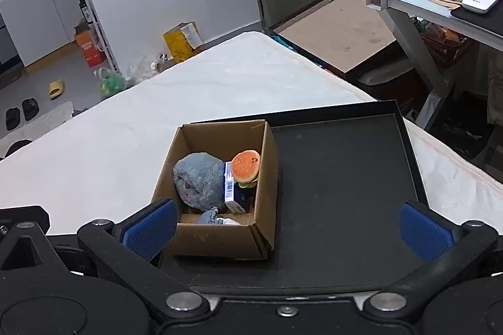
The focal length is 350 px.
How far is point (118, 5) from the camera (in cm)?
158.1
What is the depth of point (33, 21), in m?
2.222
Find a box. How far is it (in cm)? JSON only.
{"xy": [250, 240], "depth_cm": 42.0}
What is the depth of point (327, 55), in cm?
88.0
